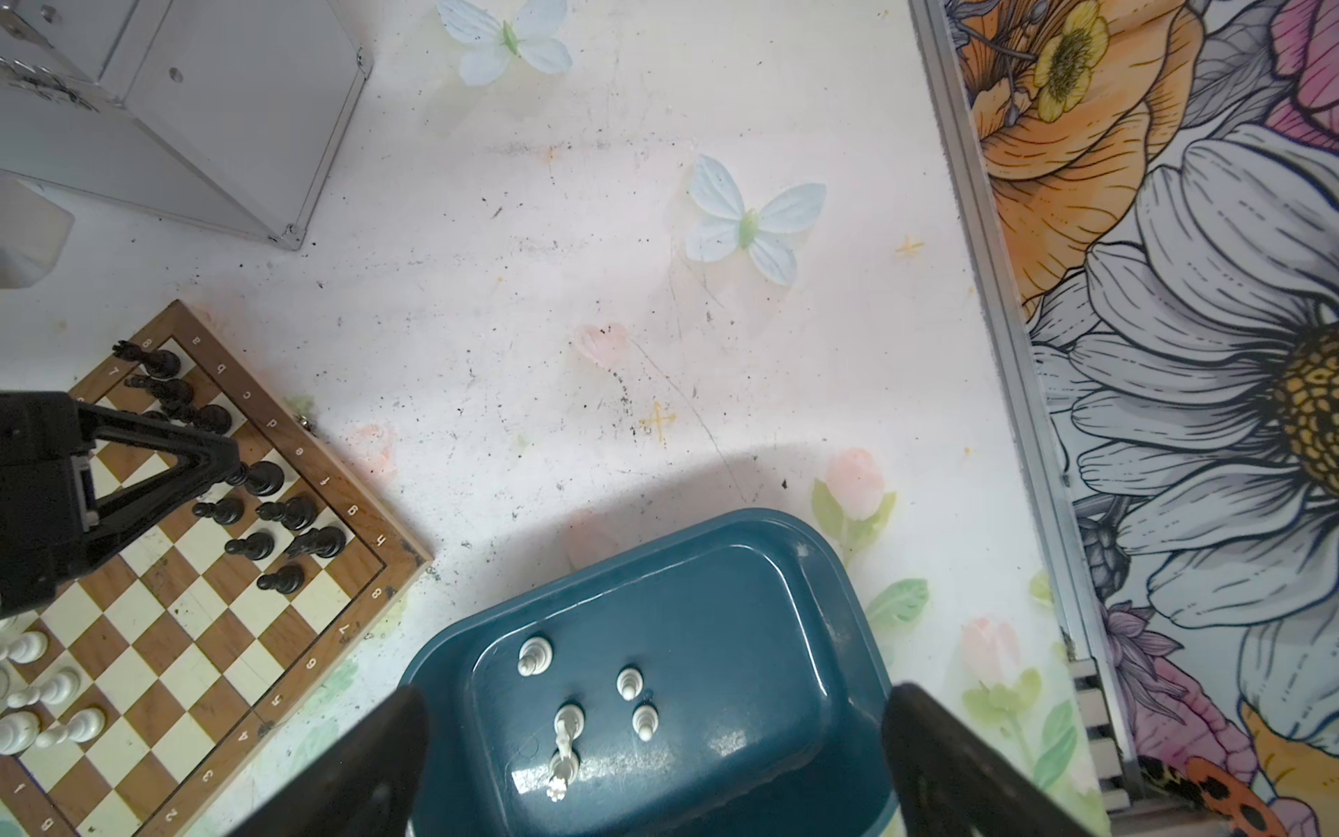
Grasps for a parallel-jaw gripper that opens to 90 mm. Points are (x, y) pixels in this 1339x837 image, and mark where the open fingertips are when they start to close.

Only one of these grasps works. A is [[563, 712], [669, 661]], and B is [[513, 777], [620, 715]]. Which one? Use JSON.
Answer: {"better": "B", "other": "blocked"}

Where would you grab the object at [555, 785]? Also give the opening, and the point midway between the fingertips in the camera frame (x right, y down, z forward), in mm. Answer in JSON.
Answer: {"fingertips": [[533, 740], [599, 748]], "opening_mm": 40, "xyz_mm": [-54, 170, 284]}

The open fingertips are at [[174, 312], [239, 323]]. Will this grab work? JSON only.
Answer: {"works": false, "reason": "misses"}

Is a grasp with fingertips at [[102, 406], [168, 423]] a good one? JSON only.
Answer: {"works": false, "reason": "misses"}

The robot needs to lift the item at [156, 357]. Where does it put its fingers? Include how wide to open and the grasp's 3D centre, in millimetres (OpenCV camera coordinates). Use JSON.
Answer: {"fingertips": [[121, 400], [186, 343]], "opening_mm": 47, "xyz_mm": [-318, -43, 296]}

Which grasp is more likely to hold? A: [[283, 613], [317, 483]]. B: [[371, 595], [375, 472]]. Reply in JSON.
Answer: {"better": "A", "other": "misses"}

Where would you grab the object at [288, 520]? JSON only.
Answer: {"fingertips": [[294, 478], [305, 609]]}

